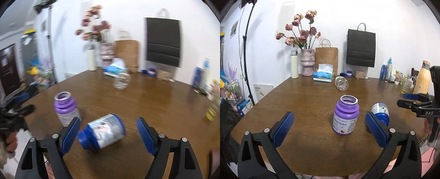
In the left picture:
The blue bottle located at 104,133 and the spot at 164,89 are 43.2 cm apart.
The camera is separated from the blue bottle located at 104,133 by 15.9 cm.
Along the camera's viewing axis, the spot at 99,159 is 14.9 cm out.
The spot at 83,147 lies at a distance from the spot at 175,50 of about 63.7 cm.
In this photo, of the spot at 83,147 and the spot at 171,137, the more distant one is the spot at 171,137.
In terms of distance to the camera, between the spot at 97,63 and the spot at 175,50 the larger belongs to the spot at 97,63.
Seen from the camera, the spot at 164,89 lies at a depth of 43.3 cm.
